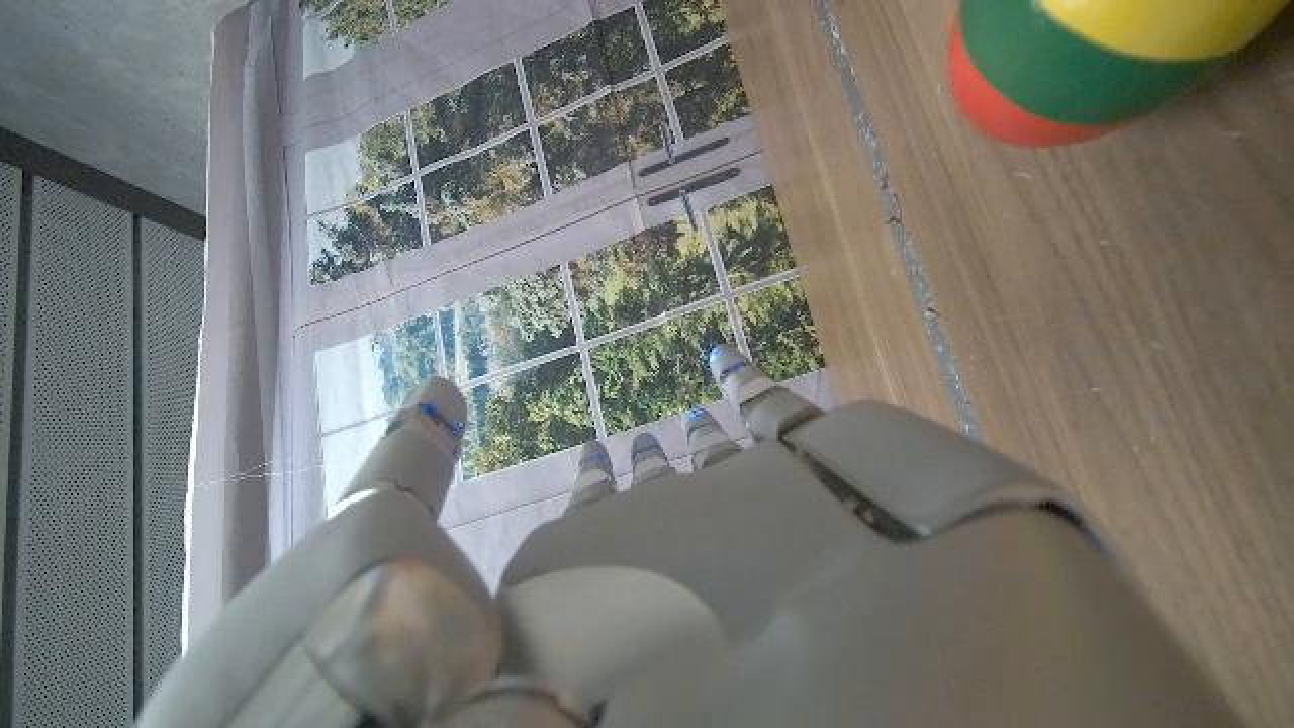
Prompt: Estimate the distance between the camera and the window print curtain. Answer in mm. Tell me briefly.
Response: Looks like 643 mm.

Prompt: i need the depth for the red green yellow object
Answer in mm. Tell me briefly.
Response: 107 mm, roughly.

